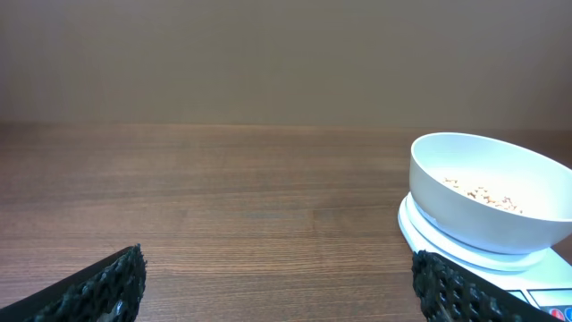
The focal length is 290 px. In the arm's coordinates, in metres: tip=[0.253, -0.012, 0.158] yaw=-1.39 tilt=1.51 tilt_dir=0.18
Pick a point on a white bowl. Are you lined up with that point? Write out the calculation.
White bowl: pixel (466, 156)
Where the gripper would land if lowered straight down: below the picture
Error right in the picture ≈ 0.238 m
Error up in the picture ≈ 0.266 m
Picture right, in the arm's axes = (cos(yaw), sin(yaw)) = (cos(-1.39), sin(-1.39)) = (0.180, -0.984)
Picture up, in the arm's axes = (-sin(yaw), cos(yaw)) = (0.984, 0.180)
Move = error right · picture right + error up · picture up = 0.238 · (0.180, -0.984) + 0.266 · (0.984, 0.180) = (0.305, -0.186) m
Goal = tip + move = (0.253, -0.012) + (0.305, -0.186) = (0.558, -0.198) m
Length of the move = √(0.305² + (-0.186)²) = 0.357 m
Lined up (within 0.02 m)? 0.357 ≥ 0.02, so no
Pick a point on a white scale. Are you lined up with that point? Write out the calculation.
White scale: pixel (533, 275)
Where the gripper would land if lowered straight down: below the picture
Error right in the picture ≈ 0.247 m
Error up in the picture ≈ 0.125 m
Picture right, in the arm's axes = (cos(yaw), sin(yaw)) = (cos(-1.39), sin(-1.39)) = (0.180, -0.984)
Picture up, in the arm's axes = (-sin(yaw), cos(yaw)) = (0.984, 0.180)
Move = error right · picture right + error up · picture up = 0.247 · (0.180, -0.984) + 0.125 · (0.984, 0.180) = (0.167, -0.221) m
Goal = tip + move = (0.253, -0.012) + (0.167, -0.221) = (0.420, -0.233) m
Length of the move = √(0.167² + (-0.221)²) = 0.277 m
Lined up (within 0.02 m)? 0.277 ≥ 0.02, so no
